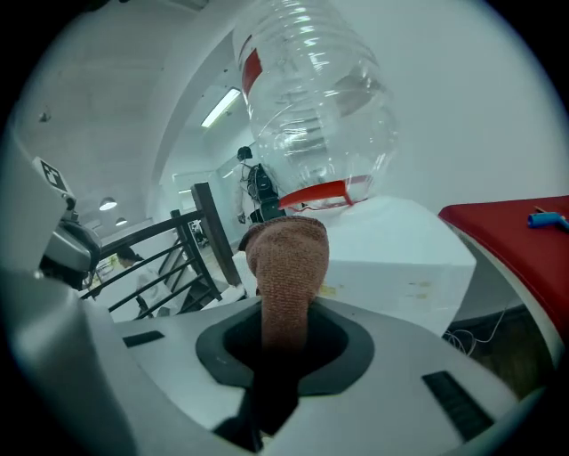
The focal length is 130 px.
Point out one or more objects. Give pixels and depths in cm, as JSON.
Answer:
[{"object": "cloth", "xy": [287, 264], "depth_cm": 7.4}, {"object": "dispenser", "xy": [400, 258], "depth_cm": 8.1}]

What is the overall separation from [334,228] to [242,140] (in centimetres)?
339.4

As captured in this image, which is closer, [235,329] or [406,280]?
[235,329]

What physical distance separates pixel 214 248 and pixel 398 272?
1.506 m

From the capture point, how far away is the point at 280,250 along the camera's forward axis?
77 millimetres

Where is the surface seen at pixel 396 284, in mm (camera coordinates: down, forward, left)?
(44, 86, -88)

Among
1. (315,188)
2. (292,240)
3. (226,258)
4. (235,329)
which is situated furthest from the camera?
(226,258)

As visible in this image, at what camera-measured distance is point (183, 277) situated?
1972mm

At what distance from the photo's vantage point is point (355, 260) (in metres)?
0.100

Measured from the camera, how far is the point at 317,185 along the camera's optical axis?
159 millimetres

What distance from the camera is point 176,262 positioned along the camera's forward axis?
78.00 inches

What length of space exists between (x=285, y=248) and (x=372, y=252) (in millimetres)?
72

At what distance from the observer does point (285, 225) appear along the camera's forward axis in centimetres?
8.5

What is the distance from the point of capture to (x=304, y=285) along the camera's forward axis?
0.234 feet

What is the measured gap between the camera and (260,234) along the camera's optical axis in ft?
0.307

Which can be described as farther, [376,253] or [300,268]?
[376,253]

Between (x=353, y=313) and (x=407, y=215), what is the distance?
0.144 meters

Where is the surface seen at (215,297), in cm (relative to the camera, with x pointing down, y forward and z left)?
(72.5, 124.2, 76.0)
